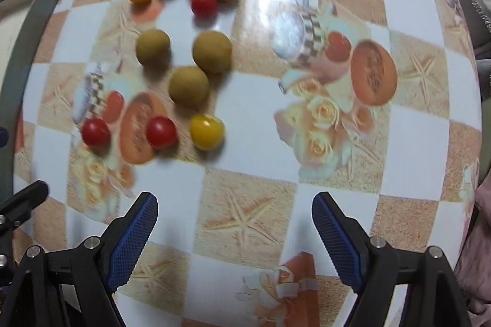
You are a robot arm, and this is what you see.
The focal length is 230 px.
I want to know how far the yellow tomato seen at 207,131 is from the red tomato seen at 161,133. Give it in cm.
3.0
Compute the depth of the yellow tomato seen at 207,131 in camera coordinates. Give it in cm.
13.7
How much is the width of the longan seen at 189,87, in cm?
2.6
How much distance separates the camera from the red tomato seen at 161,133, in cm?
14.0
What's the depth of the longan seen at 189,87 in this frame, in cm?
13.7
